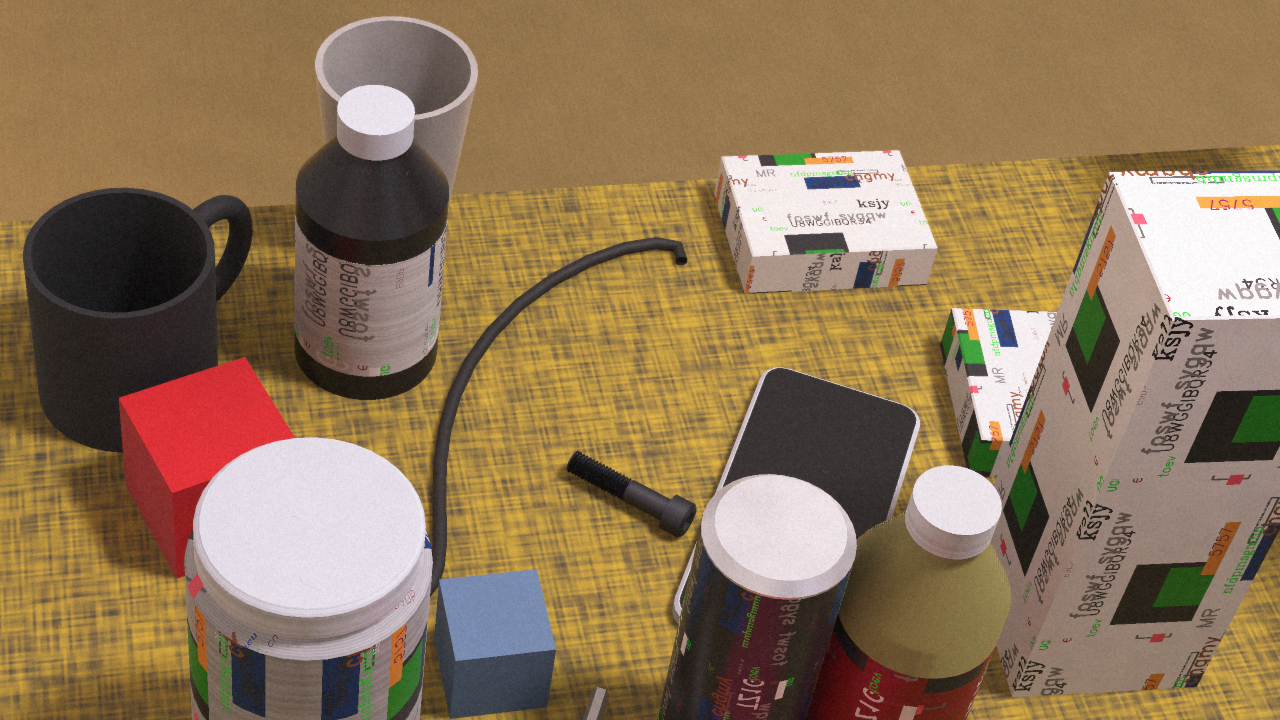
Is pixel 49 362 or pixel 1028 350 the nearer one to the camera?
pixel 49 362

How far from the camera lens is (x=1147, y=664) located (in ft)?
2.822

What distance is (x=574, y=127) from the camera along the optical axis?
2.048 meters

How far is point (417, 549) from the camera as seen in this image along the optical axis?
2.267ft

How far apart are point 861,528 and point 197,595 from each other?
1.031 ft

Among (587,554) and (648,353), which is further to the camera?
(648,353)

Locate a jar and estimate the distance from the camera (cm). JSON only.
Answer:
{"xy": [308, 587], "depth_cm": 67.5}

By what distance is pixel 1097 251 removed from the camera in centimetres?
76.9

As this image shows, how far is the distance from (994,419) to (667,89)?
3.975ft

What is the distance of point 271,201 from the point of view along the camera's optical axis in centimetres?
193.2

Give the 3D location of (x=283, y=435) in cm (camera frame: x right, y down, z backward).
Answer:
(-13.7, 2.9, -84.3)

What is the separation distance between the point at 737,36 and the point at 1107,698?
138.2 centimetres

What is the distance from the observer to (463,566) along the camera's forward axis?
876 mm

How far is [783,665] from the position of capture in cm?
74.9

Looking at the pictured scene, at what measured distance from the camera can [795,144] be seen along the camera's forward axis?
2070mm

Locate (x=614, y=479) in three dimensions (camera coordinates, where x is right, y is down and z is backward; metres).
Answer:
(-0.010, 0.049, -0.901)

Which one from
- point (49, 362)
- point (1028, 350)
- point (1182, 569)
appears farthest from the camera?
point (1028, 350)

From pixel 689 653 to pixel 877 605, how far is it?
0.069 metres

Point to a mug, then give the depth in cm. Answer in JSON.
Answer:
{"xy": [119, 274], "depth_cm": 91.9}
